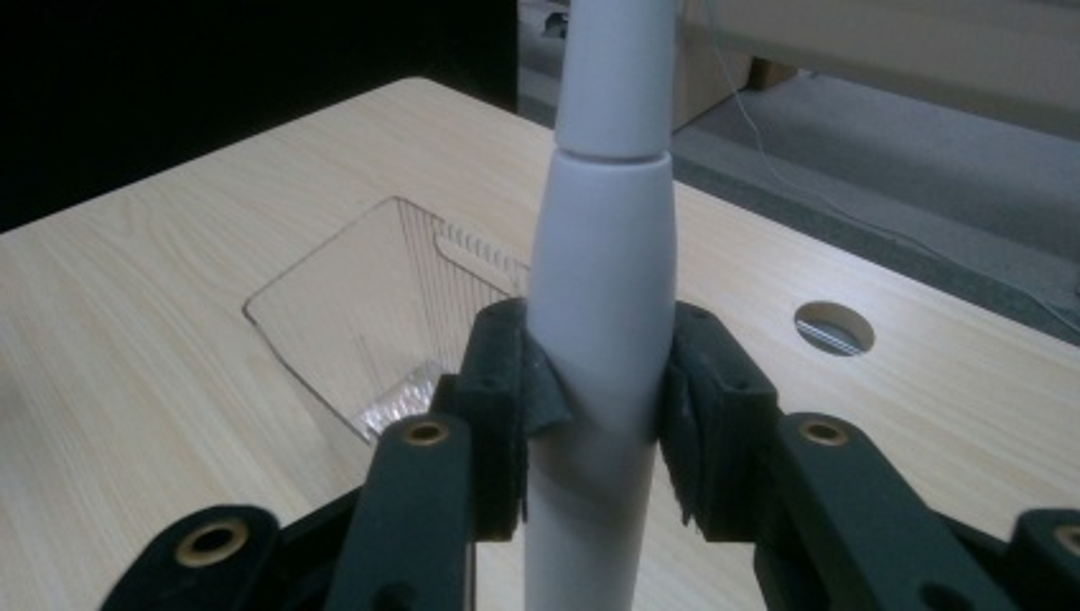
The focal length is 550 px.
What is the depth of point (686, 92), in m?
1.941
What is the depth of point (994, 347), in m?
0.357
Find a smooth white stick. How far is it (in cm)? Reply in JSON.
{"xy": [602, 278], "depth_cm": 8.3}
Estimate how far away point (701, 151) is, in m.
1.920
